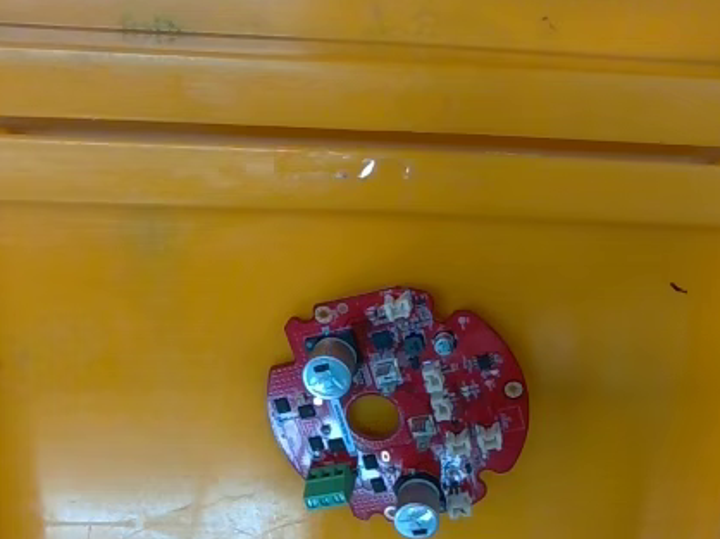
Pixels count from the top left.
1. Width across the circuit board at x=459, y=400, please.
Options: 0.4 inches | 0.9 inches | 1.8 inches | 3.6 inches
3.6 inches
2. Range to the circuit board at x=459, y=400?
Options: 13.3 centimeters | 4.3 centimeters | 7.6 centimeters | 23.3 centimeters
23.3 centimeters
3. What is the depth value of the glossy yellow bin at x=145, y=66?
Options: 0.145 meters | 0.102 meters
0.145 meters
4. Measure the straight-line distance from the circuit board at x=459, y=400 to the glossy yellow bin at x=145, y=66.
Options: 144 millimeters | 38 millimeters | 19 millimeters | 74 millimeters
144 millimeters
